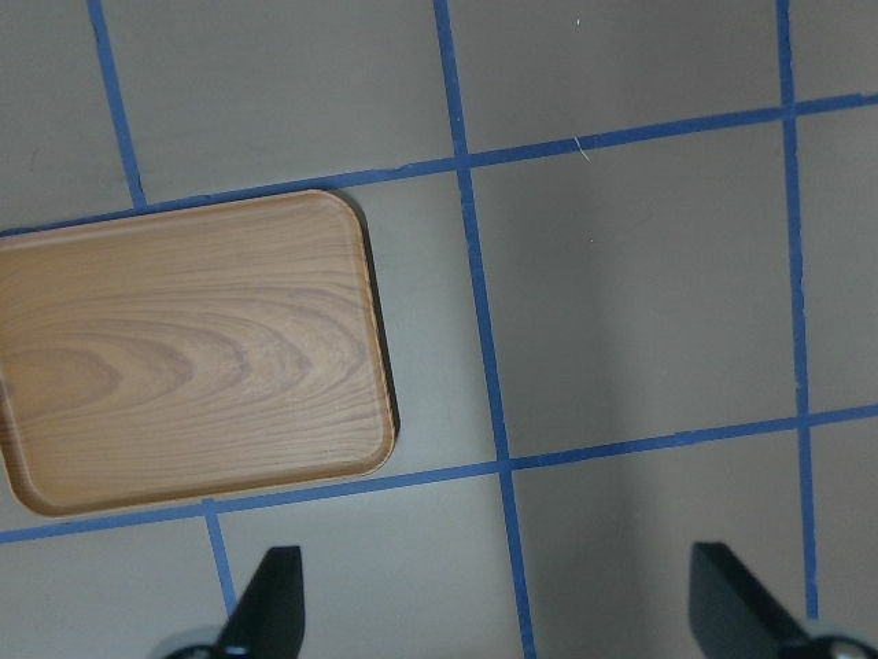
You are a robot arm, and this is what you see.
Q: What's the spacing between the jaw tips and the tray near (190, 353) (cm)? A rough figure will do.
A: 39
